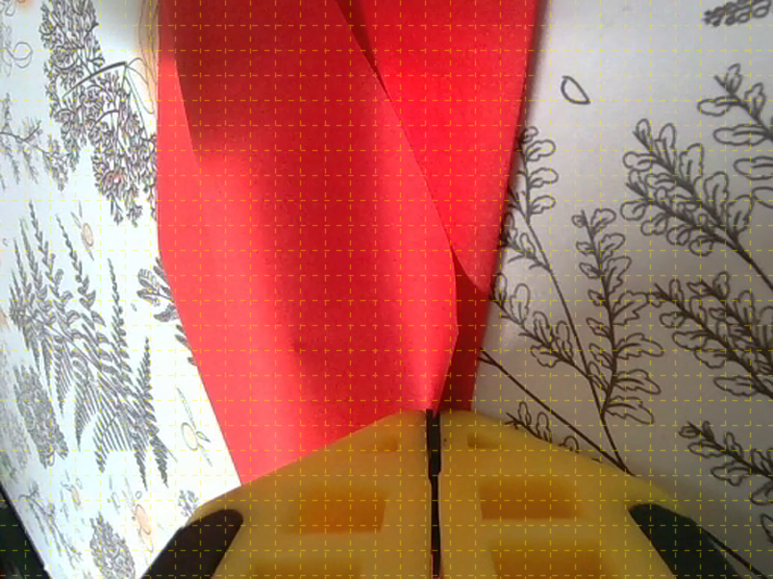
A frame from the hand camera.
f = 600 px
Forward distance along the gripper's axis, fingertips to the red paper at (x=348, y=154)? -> The red paper at (x=348, y=154): 19 mm.
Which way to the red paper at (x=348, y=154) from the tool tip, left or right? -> The answer is left.
